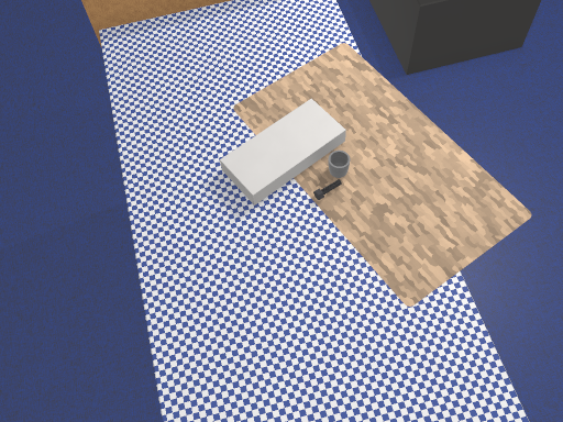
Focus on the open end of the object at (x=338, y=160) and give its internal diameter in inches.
About 1.4 inches.

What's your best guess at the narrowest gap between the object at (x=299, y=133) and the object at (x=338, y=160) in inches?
About 0.9 inches.

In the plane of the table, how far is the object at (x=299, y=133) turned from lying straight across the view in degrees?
About 39 deg.

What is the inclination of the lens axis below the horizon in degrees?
About 60 deg.

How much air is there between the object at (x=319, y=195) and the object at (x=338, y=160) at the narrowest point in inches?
About 0.3 inches.

